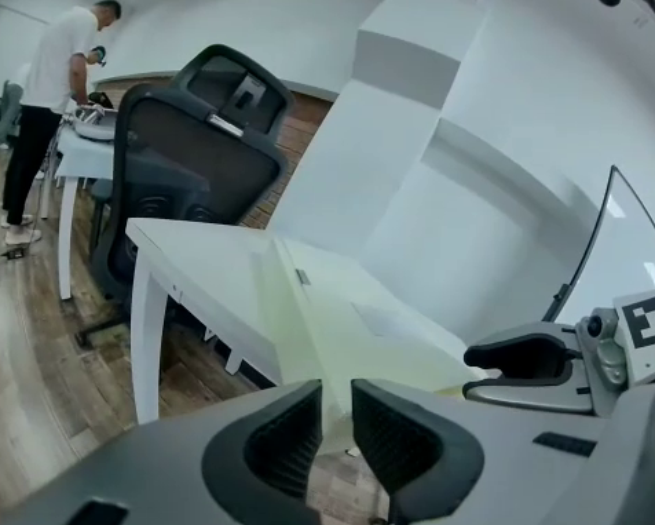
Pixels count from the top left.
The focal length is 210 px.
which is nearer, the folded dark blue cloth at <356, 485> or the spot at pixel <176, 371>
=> no folded dark blue cloth in this image
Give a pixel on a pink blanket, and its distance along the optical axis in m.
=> no pink blanket visible
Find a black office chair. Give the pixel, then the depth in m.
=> <190, 137>, 0.438m
